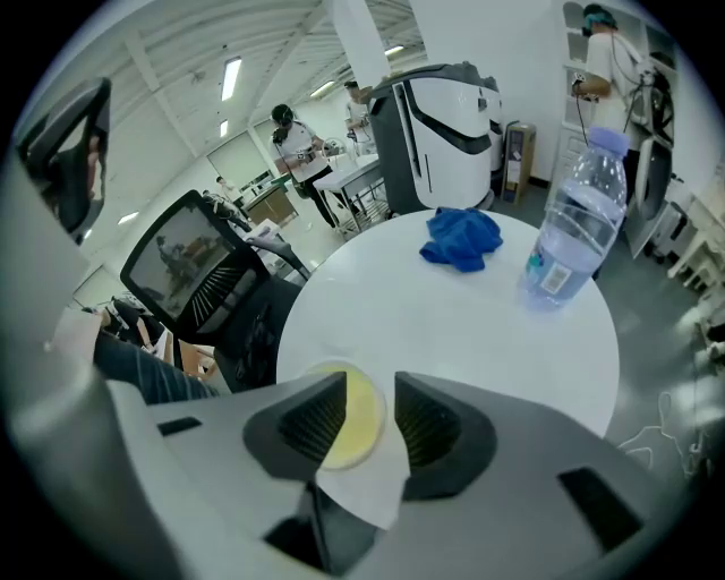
how far away is the surface at (x=221, y=292) from the camera in this shot
A) 2.090 m
B) 1.094 m
C) 0.573 m
=> C) 0.573 m
How far from the surface at (x=392, y=165) is the surface at (x=438, y=306)?
A) 1.132 m
B) 0.799 m
=> A) 1.132 m
Quick check: how far is the surface at (x=472, y=152) from the surface at (x=307, y=318)?
A) 0.653 m
B) 1.070 m
=> B) 1.070 m
How do the surface at (x=508, y=303) and the surface at (x=307, y=318) compare, which is closer to the camera?
A) the surface at (x=508, y=303)
B) the surface at (x=307, y=318)
=> A) the surface at (x=508, y=303)
